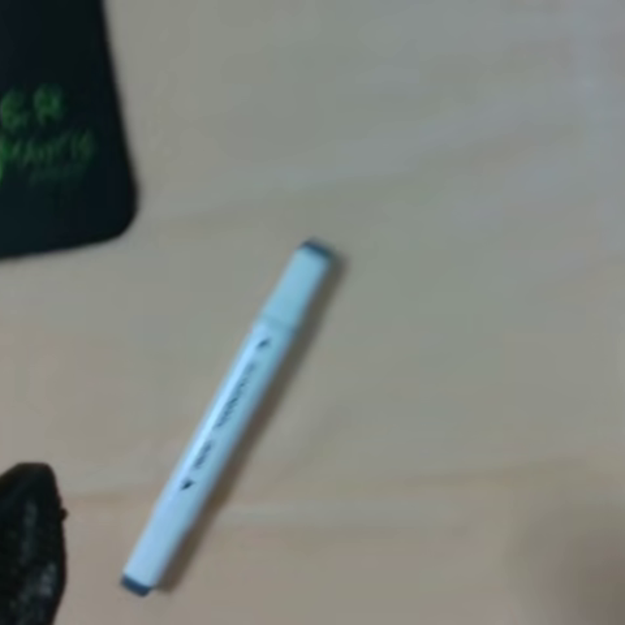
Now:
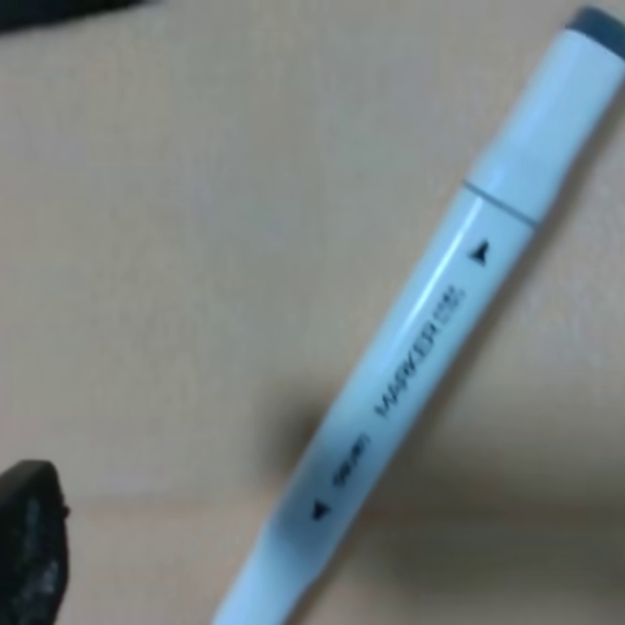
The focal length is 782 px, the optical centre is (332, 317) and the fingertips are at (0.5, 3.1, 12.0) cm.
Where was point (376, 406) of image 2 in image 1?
[218, 423]
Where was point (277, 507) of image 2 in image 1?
[166, 487]
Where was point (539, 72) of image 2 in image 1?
[288, 267]
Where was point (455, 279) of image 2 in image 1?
[254, 357]
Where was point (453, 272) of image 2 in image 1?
[253, 355]
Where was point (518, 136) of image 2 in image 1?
[280, 292]
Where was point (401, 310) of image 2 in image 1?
[227, 378]
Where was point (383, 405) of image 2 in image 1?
[222, 422]
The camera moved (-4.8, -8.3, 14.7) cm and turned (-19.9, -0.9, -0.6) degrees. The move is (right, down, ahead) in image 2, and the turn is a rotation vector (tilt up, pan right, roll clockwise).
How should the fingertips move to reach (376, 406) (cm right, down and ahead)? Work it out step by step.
Same point in image 1: (218, 423)
Lens distortion: small
Corrected for the turn = (218, 423) rotated by (19.9, 0.9, 0.6) degrees = (229, 147)
Parallax in y = 147 - 406 = -259 px
Pixels from centre = 147 - 317 = -170 px
Depth = (focal length · move down - pixels from centre · move ahead) / parallax = (782 · (-8.3) - (-170) · 14.7) / (-259) = (-6490.6 - (-2499)) / (-259) = -3991.6 / (-259) = 15.4 cm
Right of the camera = (x - centre x) · depth / focal length = (376 - 332) · 15.4 / 782 = 0.9 cm
Down from the camera = (y - centre y) · depth / focal length = (406 - 317) · 15.4 / 782 = 1.8 cm
From the fingertips = (right, down, depth) - fingertips = (0.9, 1.8, 15.4) - (0.5, 3.1, 12.0) = (0.4, -1.3, 3.4) cm
Between the fingers? no
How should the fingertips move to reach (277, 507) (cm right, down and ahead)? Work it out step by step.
Same point in image 1: (166, 487)
Lens distortion: small
Corrected for the turn = (166, 487) rotated by (19.9, 0.9, 0.6) degrees = (181, 210)
Parallax in y = 210 - 507 = -297 px
Pixels from centre = 210 - 317 = -107 px
Depth = (focal length · move down - pixels from centre · move ahead) / parallax = (782 · (-8.3) - (-107) · 14.7) / (-297) = (-6490.6 - (-1572.9)) / (-297) = -4917.7 / (-297) = 16.6 cm
Right of the camera = (x - centre x) · depth / focal length = (277 - 332) · 16.6 / 782 = -1.2 cm
Down from the camera = (y - centre y) · depth / focal length = (507 - 317) · 16.6 / 782 = 4.0 cm
From the fingertips = (right, down, depth) - fingertips = (-1.2, 4.0, 16.6) - (0.5, 3.1, 12.0) = (-1.7, 0.9, 4.6) cm
Between the fingers? no
